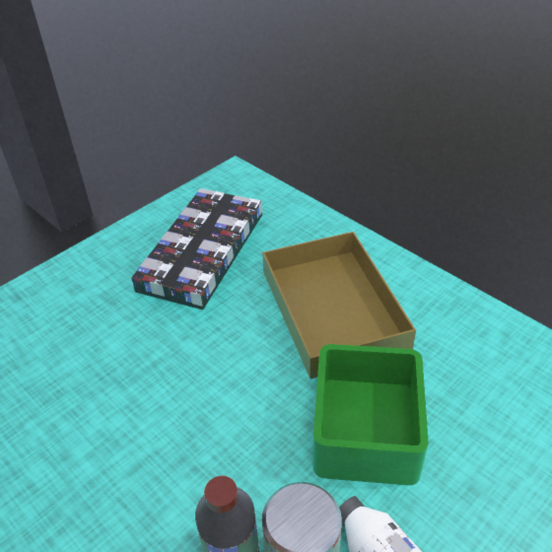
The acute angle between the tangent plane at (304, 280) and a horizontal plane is 0°.
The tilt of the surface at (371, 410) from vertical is 90°.
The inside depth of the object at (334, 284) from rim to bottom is 0.040 m.
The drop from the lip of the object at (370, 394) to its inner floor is 0.062 m.
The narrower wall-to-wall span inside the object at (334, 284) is 0.142 m.
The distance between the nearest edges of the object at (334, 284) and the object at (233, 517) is 0.219 m.
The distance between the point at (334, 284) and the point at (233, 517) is 0.452 m.
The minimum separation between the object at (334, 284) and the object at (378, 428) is 0.006 m.
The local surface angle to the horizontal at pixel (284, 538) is 0°.
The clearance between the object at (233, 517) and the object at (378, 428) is 0.102 m.
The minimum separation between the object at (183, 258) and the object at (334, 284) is 0.054 m.
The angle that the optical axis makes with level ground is 43°.
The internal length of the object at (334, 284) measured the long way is 0.211 m.
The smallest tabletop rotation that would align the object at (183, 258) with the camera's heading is 23°.
